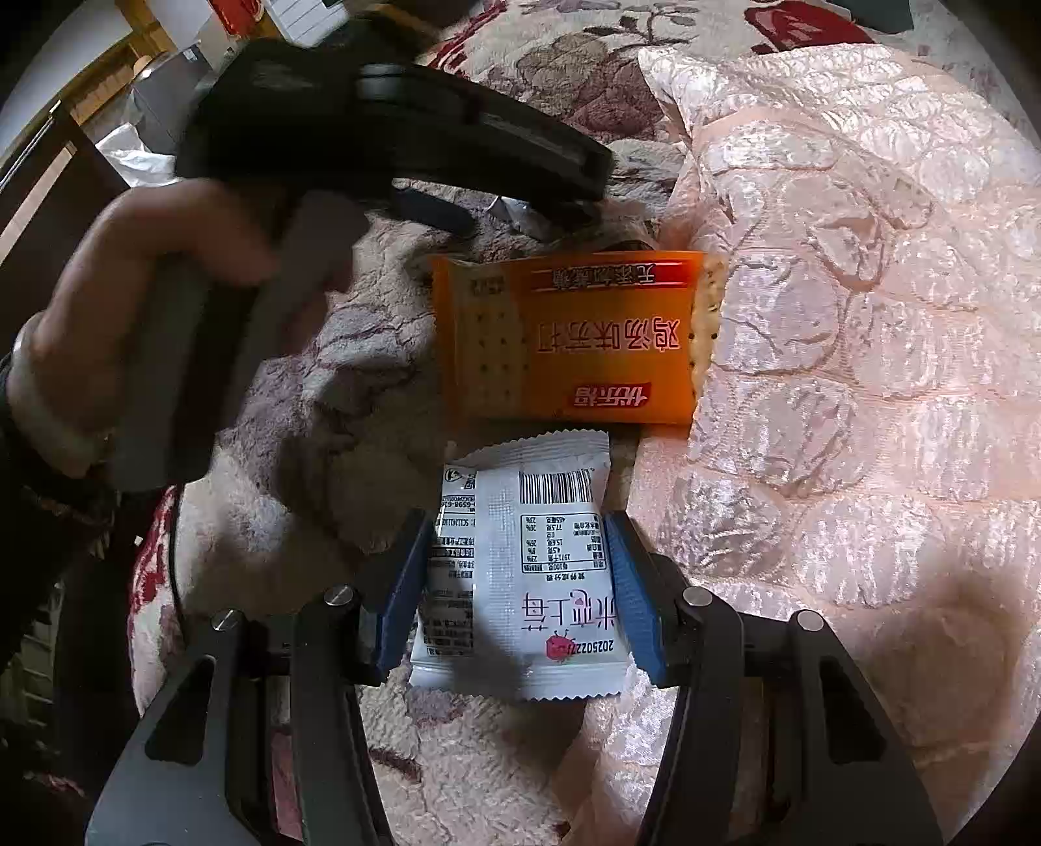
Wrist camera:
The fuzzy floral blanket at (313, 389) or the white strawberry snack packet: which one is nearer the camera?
The nearer one is the white strawberry snack packet.

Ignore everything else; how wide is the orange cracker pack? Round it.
I'd say 6 cm.

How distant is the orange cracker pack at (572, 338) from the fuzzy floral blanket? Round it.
approx 13 cm

